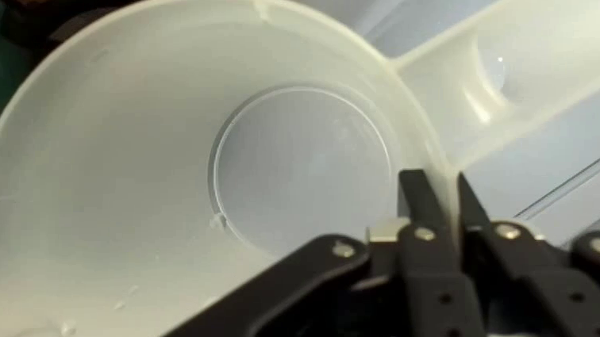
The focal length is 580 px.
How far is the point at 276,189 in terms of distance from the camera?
8.21 inches

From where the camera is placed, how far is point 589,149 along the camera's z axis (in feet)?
3.40

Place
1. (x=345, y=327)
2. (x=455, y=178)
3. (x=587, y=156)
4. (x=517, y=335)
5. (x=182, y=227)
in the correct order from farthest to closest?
(x=587, y=156) → (x=182, y=227) → (x=455, y=178) → (x=345, y=327) → (x=517, y=335)

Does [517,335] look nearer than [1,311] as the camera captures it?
Yes

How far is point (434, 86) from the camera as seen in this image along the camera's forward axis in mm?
171

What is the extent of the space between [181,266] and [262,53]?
3.27 inches

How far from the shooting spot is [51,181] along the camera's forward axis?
192 millimetres

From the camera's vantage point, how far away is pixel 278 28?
173mm

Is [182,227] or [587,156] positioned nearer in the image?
[182,227]

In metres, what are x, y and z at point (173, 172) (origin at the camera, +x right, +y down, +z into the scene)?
(-0.045, 0.001, 0.209)

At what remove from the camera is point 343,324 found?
0.404ft

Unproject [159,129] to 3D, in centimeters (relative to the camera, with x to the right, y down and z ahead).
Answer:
(-4.8, -1.3, 20.0)

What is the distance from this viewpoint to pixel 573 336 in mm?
87

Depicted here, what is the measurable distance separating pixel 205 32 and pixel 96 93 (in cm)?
4.0

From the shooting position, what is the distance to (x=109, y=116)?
0.19 meters

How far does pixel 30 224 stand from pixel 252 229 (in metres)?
0.07

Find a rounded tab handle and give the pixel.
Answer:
[552,37]

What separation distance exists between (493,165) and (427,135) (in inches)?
37.49

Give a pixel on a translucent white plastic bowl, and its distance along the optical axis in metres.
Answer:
[136, 148], 0.200 metres
